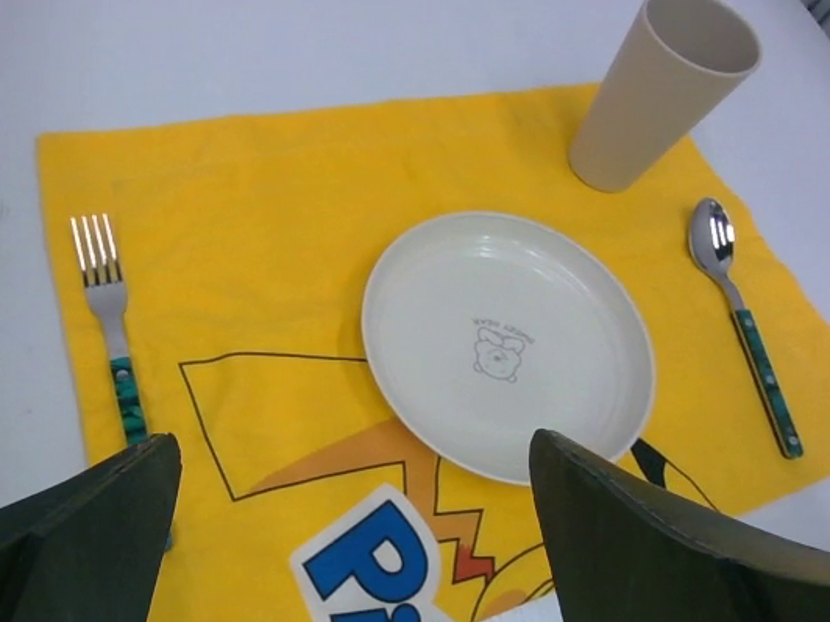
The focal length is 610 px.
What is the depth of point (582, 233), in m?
0.478
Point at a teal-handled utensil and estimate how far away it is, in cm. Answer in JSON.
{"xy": [712, 233], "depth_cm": 47.8}
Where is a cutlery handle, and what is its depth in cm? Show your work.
Position in the image: (765, 376)
Opposite edges: (740, 310), (794, 456)
Span in the image = √((794 − 740)² + (456 − 310)²) = 156 px
Actual span ≈ 11.4 cm
Distance from the camera = focal length × actual span ÷ span in the image = 610 × 11.4 ÷ 156 = 44.6 cm
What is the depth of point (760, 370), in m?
0.442
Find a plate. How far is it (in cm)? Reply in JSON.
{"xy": [501, 334], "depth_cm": 41.9}
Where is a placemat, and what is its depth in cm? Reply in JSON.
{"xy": [337, 547], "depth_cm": 34.1}
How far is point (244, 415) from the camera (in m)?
0.365
